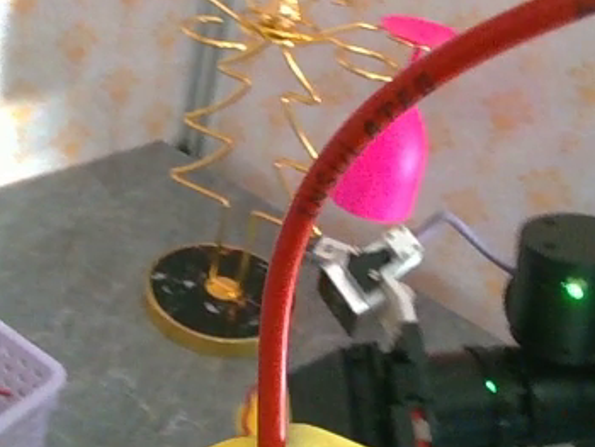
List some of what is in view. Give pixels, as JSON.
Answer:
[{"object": "red cable", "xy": [308, 218]}]

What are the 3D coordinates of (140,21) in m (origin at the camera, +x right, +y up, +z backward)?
(-0.196, 0.252, -0.823)

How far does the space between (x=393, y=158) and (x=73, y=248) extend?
0.350 meters

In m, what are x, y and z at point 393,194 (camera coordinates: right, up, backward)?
(0.085, 0.026, -0.599)

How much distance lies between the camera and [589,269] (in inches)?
12.50

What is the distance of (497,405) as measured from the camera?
1.147 ft

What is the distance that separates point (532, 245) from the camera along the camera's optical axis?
1.095 ft

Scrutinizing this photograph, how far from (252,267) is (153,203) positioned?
18.1cm

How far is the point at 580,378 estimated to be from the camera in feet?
1.162

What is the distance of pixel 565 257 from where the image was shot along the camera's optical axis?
0.323m

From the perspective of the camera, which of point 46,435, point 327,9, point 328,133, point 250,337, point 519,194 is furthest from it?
point 328,133

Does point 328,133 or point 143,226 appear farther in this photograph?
point 328,133

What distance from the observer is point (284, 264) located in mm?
73

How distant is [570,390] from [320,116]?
1.891ft

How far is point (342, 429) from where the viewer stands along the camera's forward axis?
0.339 meters

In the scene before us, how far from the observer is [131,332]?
0.617m

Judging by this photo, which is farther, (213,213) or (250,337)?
(213,213)

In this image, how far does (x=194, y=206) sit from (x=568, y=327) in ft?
1.857
